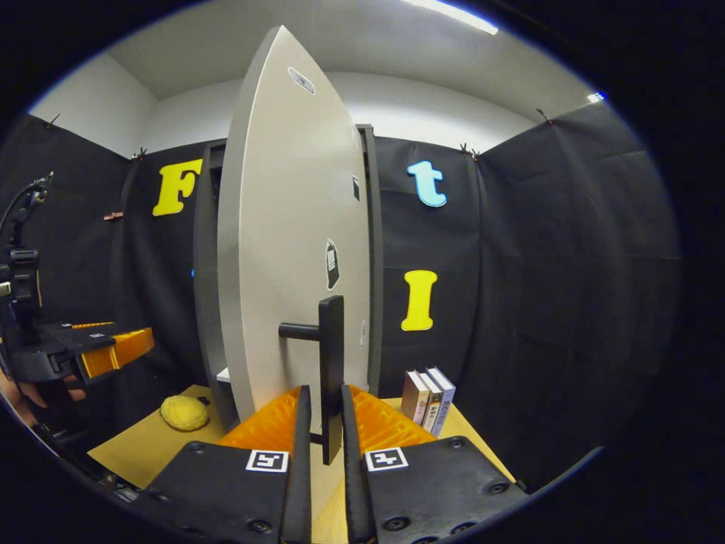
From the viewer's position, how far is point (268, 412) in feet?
0.319

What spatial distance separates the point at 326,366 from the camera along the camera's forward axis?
4.95 inches

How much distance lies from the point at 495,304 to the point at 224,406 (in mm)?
1222

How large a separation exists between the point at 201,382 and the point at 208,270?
72.6cm

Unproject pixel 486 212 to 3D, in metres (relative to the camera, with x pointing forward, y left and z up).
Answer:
(1.192, -0.705, 0.369)

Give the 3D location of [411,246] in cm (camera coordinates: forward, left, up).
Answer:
(117.5, -24.7, 14.0)

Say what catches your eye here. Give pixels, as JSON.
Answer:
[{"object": "door handle", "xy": [331, 370]}]

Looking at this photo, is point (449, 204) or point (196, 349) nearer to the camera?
point (196, 349)

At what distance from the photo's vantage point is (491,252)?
1161mm

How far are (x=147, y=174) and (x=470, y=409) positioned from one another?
7.129 ft

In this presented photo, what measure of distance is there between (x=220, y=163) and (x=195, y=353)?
32.62 inches

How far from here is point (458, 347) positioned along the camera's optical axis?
1.225 metres

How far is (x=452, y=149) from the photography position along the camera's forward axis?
4.049 ft

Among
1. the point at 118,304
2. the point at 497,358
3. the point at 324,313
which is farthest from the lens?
the point at 497,358

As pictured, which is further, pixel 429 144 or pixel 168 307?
pixel 429 144

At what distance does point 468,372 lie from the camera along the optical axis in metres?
1.186

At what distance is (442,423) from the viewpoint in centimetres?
60.3

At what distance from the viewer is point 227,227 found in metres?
0.106
